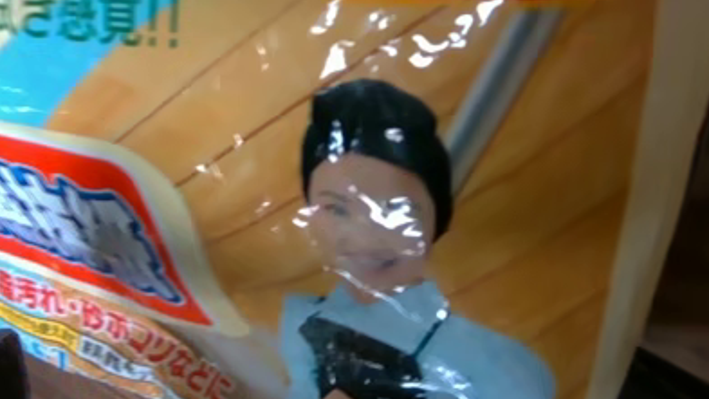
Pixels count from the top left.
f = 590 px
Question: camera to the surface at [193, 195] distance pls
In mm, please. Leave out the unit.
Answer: 79

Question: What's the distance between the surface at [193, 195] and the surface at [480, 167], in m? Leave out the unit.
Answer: 0.038

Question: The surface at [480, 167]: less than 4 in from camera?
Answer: yes

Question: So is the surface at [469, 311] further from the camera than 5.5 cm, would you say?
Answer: yes

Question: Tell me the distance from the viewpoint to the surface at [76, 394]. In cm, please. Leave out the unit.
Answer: 19.6

